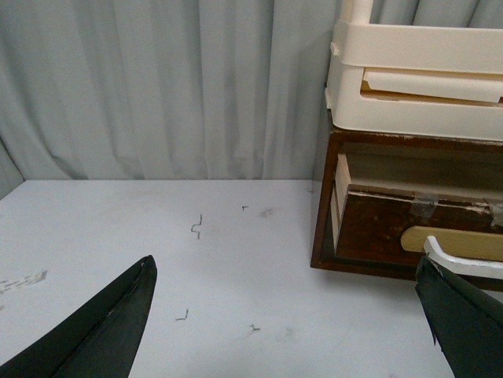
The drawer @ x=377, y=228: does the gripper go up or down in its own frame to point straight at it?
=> down
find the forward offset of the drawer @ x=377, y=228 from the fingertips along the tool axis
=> 6.3in
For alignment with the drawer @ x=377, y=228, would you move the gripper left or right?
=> right
